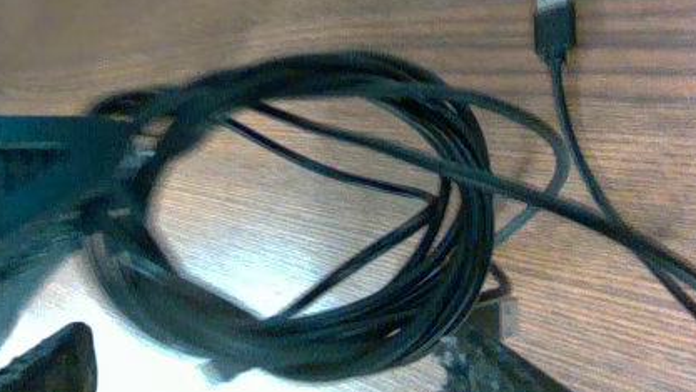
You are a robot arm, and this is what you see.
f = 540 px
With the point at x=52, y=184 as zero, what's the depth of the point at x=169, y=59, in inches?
The depth gap between the point at x=52, y=184 and the farther point at x=169, y=59 is 9.9 in.
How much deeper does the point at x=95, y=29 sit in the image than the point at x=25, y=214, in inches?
The difference in camera distance, the point at x=95, y=29 minus the point at x=25, y=214, is 12.8 in.
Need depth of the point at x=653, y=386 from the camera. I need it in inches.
In camera coordinates, the point at x=653, y=386 has a depth of 7.8 in.
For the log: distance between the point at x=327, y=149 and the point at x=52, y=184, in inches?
A string stretched from the point at x=327, y=149 to the point at x=52, y=184 would measure 6.9 in.
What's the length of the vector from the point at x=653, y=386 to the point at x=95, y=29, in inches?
The real-world distance between the point at x=653, y=386 and the point at x=95, y=29 is approximately 17.8 in.
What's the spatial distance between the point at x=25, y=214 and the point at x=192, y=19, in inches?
A string stretched from the point at x=25, y=214 to the point at x=192, y=19 would measure 10.8 in.
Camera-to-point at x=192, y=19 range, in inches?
Relative to the camera, the point at x=192, y=19 sits at a depth of 14.1 in.
